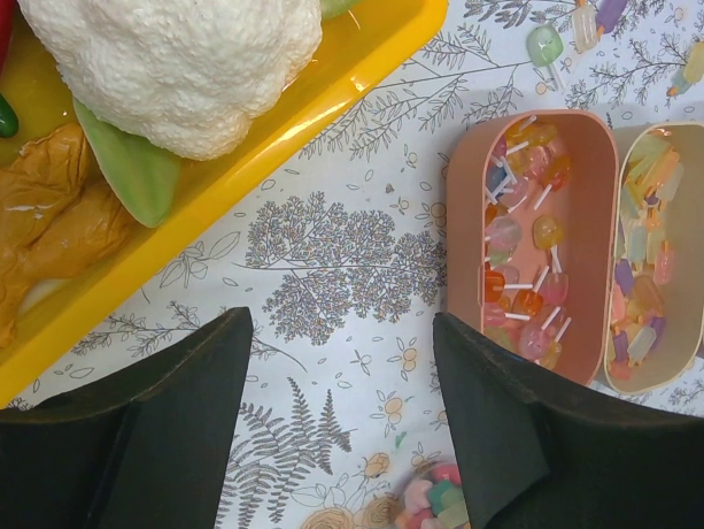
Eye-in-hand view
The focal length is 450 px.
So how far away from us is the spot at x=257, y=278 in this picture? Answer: ~25.2 cm
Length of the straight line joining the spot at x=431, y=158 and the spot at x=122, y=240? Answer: ~17.9 cm
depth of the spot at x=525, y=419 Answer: ~7.5 cm
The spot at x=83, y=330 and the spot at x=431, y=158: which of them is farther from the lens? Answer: the spot at x=431, y=158
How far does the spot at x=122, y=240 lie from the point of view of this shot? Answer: ~19.7 cm
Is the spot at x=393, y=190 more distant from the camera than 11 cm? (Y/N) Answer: Y
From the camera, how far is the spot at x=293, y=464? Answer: ~28.3 cm
